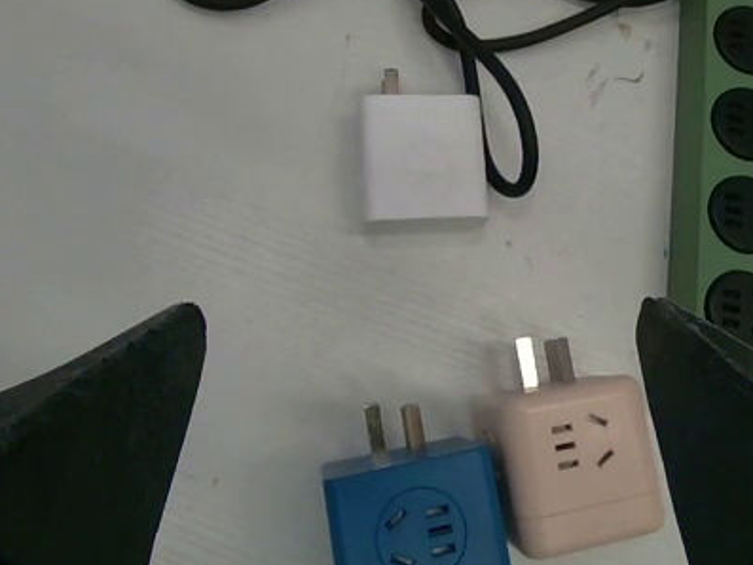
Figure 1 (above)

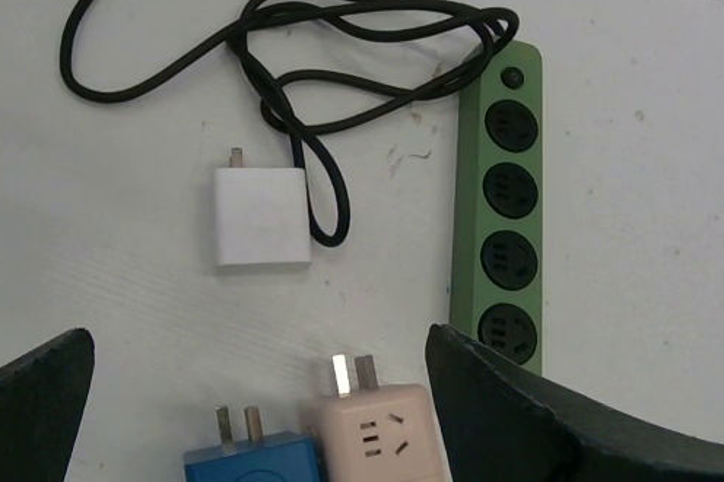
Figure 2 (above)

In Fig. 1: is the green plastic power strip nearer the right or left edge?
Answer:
Right.
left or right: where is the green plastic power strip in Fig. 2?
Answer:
Right.
